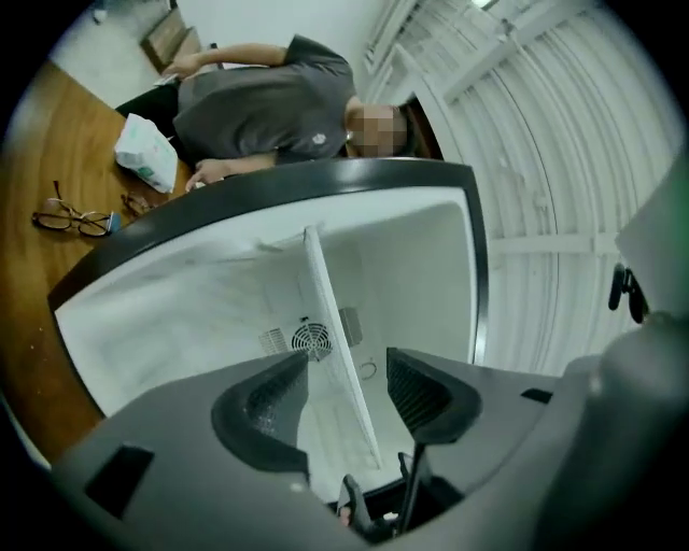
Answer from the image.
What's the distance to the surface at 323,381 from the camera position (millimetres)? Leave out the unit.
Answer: 310
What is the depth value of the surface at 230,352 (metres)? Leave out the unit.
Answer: 0.252
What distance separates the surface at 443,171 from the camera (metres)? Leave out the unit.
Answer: 0.099
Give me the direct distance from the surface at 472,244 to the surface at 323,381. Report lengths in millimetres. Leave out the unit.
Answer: 358
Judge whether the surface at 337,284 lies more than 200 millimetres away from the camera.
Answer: yep
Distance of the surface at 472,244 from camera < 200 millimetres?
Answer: yep
